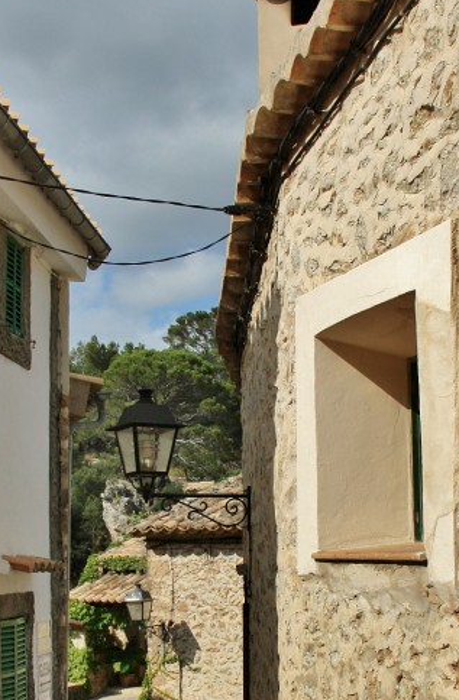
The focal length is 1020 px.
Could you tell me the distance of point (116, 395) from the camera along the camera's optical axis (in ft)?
150

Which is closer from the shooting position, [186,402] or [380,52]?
[380,52]

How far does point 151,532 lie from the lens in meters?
15.7

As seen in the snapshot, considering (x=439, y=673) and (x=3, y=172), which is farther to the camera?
(x=3, y=172)

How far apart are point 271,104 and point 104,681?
23.1 metres

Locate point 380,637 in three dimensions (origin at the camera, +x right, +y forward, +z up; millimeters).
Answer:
(618, 4101, -1176)

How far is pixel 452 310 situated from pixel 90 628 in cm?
2213

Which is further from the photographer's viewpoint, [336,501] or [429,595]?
[336,501]

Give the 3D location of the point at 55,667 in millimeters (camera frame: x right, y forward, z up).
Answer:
(-1696, 9647, -3096)

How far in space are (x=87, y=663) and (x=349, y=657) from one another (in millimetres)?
21696

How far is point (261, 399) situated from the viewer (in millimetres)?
6480

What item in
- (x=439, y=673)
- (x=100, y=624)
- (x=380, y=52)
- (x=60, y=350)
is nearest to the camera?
(x=439, y=673)

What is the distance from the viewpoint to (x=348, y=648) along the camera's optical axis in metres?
4.41

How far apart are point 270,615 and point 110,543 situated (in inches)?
1461

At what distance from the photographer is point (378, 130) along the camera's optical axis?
4.42 m

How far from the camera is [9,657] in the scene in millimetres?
8355

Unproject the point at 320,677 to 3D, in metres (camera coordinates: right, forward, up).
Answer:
(0.44, 4.73, -1.56)

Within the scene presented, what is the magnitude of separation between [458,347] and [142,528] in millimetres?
12587

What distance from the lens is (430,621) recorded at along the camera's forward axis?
3732mm

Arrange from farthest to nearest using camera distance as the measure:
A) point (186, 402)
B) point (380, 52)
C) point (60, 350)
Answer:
point (186, 402) → point (60, 350) → point (380, 52)

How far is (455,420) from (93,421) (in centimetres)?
807

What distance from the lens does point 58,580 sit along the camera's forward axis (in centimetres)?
989

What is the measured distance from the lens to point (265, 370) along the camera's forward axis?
6.18m
